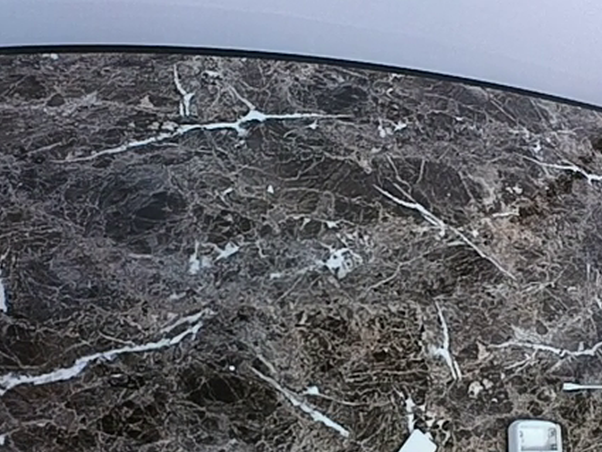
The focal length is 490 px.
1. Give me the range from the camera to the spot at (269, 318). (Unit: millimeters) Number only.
357
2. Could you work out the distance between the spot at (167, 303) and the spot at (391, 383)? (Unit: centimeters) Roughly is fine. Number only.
18
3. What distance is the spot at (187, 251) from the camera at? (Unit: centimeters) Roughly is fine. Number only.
36
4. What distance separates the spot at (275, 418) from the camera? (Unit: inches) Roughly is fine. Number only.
13
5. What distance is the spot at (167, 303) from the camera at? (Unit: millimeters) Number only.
338
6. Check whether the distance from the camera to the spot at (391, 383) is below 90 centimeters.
Yes.
